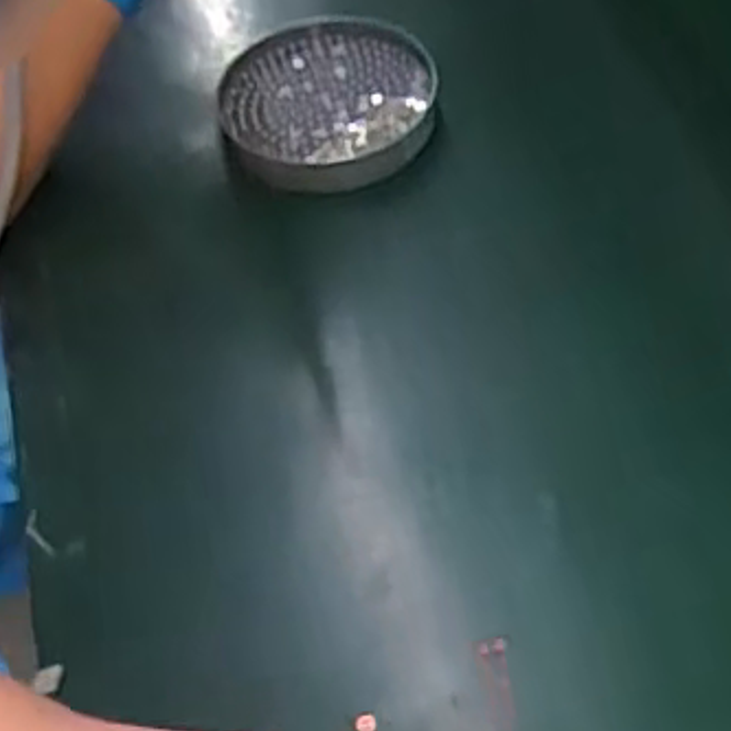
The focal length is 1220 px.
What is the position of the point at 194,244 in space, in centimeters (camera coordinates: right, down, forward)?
(-9.2, -6.4, 67.1)

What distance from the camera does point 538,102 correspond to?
121.6 cm

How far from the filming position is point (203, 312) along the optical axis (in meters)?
0.685

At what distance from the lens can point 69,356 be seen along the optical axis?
2.256 ft

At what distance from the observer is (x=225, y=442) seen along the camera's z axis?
70.7 centimetres

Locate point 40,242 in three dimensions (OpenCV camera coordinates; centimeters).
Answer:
(-17.4, -6.5, 66.8)

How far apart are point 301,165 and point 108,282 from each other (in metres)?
0.130

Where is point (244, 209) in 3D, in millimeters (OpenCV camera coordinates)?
(-63, -81, 653)

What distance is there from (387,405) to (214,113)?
0.189m

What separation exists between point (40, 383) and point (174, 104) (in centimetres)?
16.6

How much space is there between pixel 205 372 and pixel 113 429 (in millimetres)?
62

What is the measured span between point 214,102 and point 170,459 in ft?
0.664

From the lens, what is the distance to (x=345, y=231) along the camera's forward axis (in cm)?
66.4

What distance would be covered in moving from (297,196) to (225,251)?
55mm

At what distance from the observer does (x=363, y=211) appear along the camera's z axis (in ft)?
2.159

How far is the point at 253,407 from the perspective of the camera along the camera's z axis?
70.2cm

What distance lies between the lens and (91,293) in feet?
2.218

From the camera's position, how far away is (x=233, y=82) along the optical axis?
69.7cm
